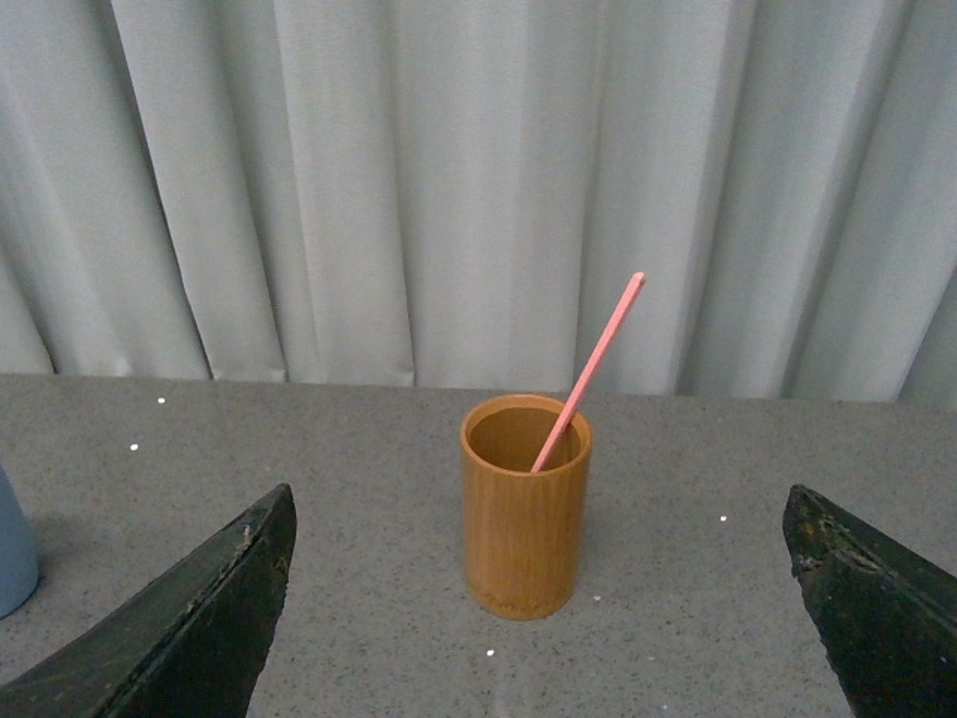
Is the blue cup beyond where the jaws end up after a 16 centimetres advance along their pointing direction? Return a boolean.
True
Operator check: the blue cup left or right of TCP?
Left
